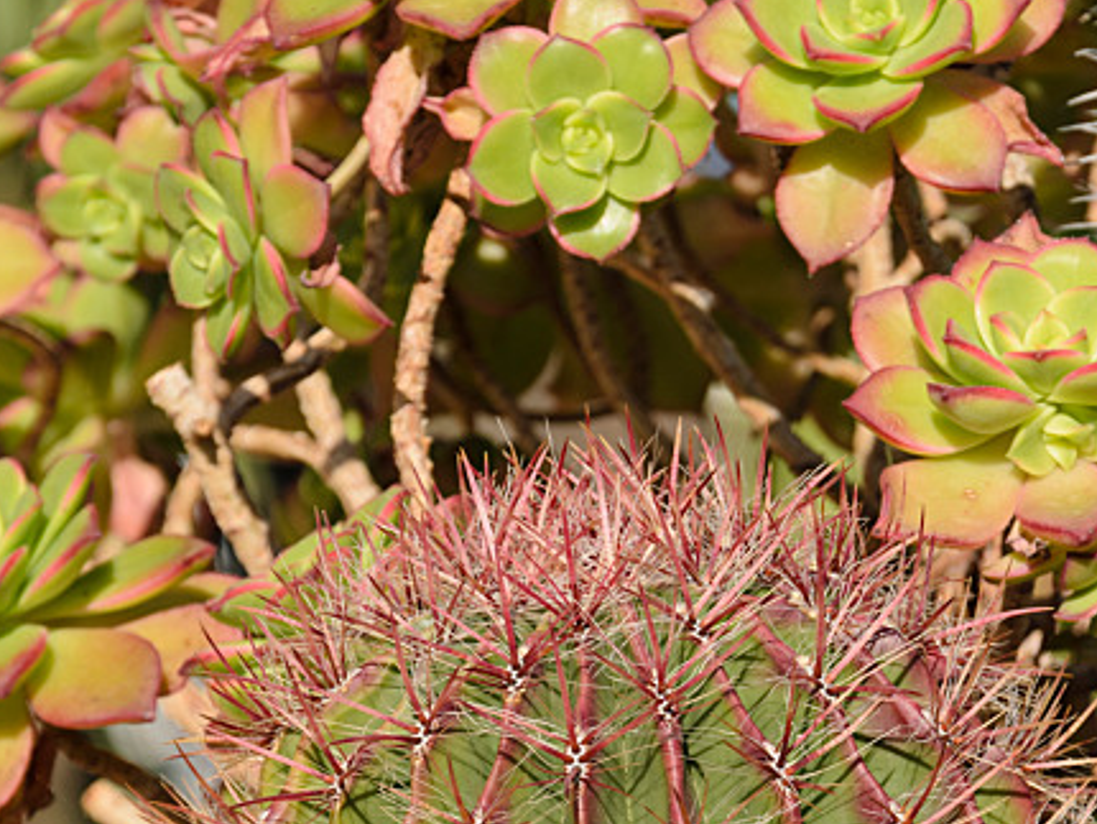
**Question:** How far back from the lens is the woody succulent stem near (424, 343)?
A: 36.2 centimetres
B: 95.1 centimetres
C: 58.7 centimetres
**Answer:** B

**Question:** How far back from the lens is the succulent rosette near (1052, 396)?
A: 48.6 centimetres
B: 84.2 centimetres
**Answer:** B

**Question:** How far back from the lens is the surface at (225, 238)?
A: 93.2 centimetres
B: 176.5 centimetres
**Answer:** A

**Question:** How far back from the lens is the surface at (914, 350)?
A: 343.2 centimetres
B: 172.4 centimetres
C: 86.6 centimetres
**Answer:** C

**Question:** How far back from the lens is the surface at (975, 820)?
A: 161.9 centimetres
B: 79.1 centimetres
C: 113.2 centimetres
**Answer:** B

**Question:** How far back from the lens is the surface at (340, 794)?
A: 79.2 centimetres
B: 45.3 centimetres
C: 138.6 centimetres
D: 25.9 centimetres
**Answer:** A

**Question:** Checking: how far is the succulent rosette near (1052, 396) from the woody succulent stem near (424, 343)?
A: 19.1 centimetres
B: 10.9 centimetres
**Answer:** A

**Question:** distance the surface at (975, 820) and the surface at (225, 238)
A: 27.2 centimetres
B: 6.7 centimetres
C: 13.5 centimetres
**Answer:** A

